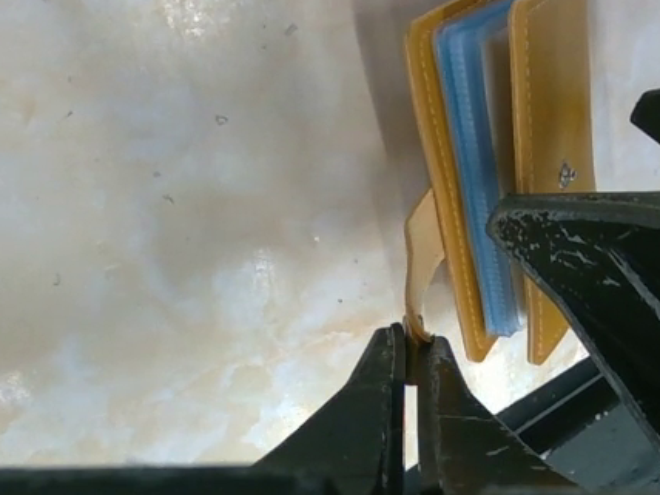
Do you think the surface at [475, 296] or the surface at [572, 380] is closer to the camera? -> The surface at [475, 296].
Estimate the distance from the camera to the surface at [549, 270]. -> 156mm.
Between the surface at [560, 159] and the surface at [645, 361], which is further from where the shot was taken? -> The surface at [560, 159].
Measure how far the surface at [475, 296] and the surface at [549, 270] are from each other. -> 33mm.
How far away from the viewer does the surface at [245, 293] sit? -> 182mm.
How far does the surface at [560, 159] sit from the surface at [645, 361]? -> 62mm.
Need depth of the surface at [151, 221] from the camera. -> 164mm.
